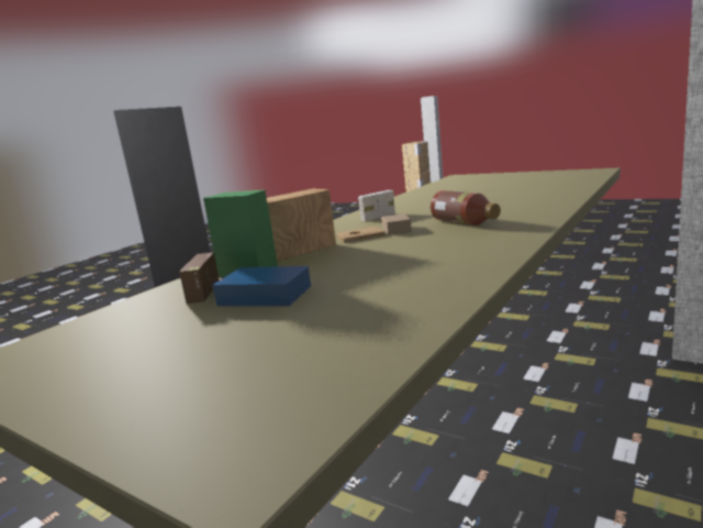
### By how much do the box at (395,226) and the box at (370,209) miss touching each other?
Approx. 10.5 centimeters.

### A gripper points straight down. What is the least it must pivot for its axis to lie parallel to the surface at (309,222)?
Approx. 0°.

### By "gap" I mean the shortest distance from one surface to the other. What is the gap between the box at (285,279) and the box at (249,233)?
Approx. 4.3 centimeters.

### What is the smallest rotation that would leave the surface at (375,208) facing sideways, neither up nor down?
Approx. 0°.

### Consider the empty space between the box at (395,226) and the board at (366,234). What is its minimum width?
Approx. 0.7 centimeters.

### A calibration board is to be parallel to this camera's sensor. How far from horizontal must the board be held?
Approx. 74°.

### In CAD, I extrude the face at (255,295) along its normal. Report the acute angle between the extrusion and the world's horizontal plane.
Approx. 0°.

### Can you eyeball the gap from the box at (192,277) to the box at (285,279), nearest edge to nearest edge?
Approx. 3.1 centimeters.

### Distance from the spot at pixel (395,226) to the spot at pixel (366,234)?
Approx. 6.2 centimeters.

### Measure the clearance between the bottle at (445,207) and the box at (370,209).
Approx. 15.6 centimeters.

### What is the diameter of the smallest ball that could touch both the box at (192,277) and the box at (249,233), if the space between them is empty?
Approx. 2.1 centimeters.

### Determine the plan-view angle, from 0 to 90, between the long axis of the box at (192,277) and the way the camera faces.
Approx. 0°.

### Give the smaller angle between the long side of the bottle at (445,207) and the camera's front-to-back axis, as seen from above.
Approx. 30°.

